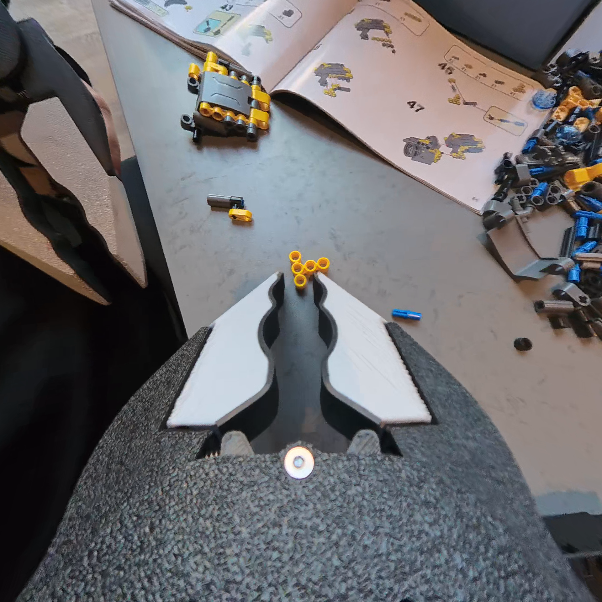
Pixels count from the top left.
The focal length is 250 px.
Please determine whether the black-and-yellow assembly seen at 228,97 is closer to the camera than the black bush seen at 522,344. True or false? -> false
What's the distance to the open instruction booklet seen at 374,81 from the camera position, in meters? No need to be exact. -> approx. 0.19 m
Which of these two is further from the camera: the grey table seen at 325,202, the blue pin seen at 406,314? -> the grey table
